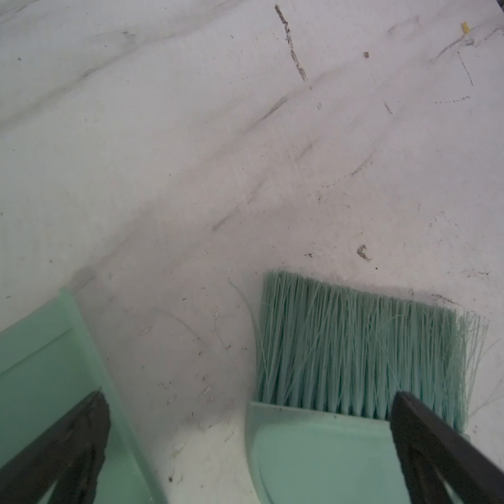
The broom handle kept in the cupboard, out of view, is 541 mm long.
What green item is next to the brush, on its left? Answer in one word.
Dustpan
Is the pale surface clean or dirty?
Dirty, with scattered specks
Along the approach direction, how far must the gripper still advance to reach the brush near x=359, y=349 (centimetres)?
5.6
Could you work out how far sideways the hand must move to line up with the brush near x=359, y=349 (centimetres)? Count left as positive.
-6.1
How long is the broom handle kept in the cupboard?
The broom handle in the cupboard is 541 mm long.
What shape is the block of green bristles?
The block of bristles is roughly rectangular.
